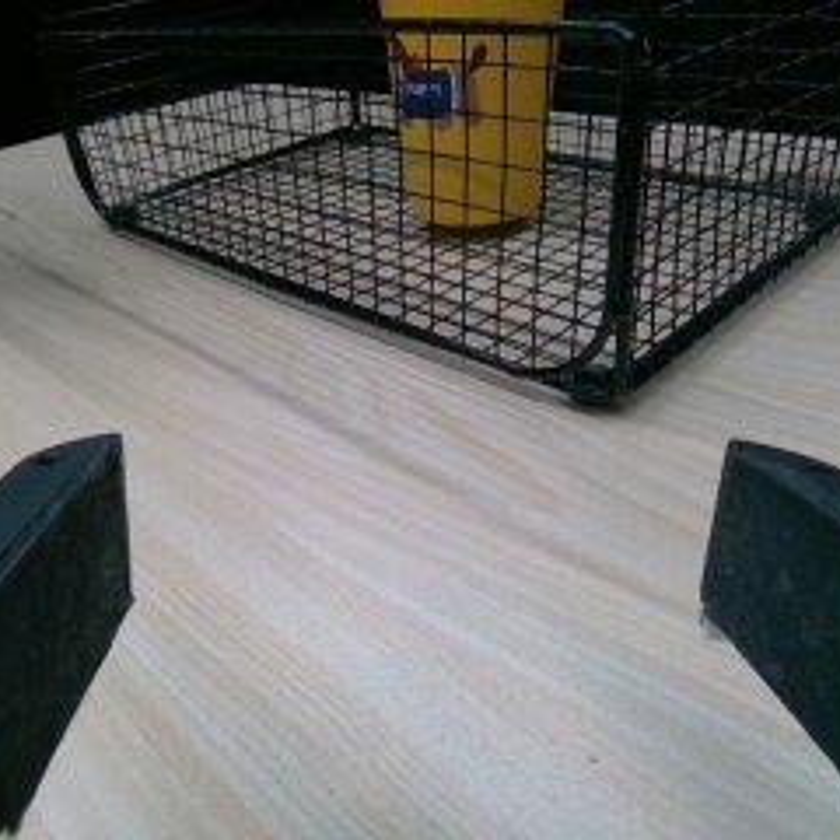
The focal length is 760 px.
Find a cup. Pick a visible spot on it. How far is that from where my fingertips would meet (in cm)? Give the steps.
Where the fingertips would meet: pixel (401, 478), depth ≈ 11.2 cm
Cup: pixel (439, 61), depth ≈ 29.2 cm
Forward = object depth - fingertip depth = 29.2 - 11.2 = 18.0 cm
Right of the fingertips ≈ 2.9 cm
Down from the fingertips ≈ -14.7 cm
Distance = √(forward² + right² + down²) = √(18.0² + 2.9² + (-14.7)²) = 23.4 cm
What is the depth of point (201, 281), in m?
0.342
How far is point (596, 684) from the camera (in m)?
0.153
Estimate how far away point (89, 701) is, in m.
0.162
